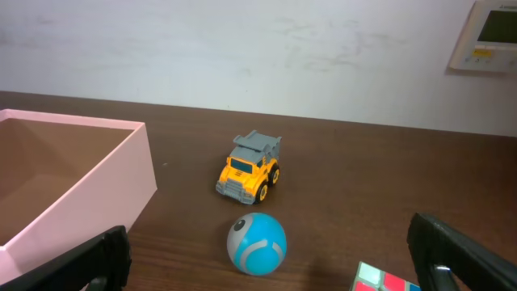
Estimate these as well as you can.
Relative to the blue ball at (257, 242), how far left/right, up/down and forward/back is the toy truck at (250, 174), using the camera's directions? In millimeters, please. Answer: 8 mm to the left, 50 mm up and 100 mm forward
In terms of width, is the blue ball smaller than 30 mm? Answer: no
